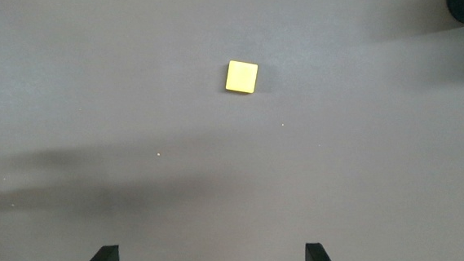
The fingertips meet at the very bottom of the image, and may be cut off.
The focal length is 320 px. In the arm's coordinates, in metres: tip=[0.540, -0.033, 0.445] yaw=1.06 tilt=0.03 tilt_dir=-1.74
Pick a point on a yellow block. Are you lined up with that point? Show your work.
Yellow block: pixel (241, 78)
Going straight down, the gripper lands at: (231, 137)
Gap right in the image: about 0.019 m
Gap up in the image: about 0.108 m
Image right, in the arm's axes = (cos(yaw), sin(yaw)) = (cos(1.06), sin(1.06)) = (0.489, 0.872)
Image up, in the arm's axes = (-sin(yaw), cos(yaw)) = (-0.872, 0.489)
Move = gap right * image right + gap up * image up = 0.019 * (0.489, 0.872) + 0.108 * (-0.872, 0.489) = (-0.085, 0.069) m
Goal = tip + move = (0.540, -0.033) + (-0.085, 0.069) = (0.455, 0.036) m
Distance to move = sqrt((-0.085)^2 + 0.069^2) = 0.109 m
Lined up (within 0.02 m)? 0.109 >= 0.02, so no
